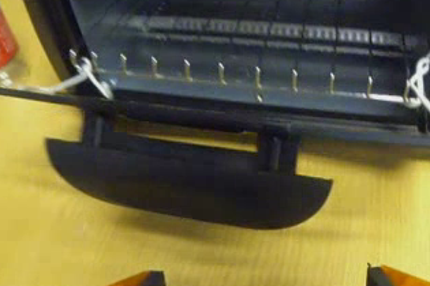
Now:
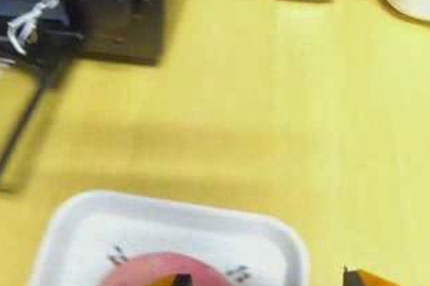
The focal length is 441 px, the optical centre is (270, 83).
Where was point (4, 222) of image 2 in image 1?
out of view
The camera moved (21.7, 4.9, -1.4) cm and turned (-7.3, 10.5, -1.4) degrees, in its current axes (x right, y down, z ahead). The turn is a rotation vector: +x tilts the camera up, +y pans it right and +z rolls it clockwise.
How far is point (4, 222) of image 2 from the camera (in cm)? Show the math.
Match in image 1: out of view, so can't triangulate
Depth by eye ≈ 22.6 cm
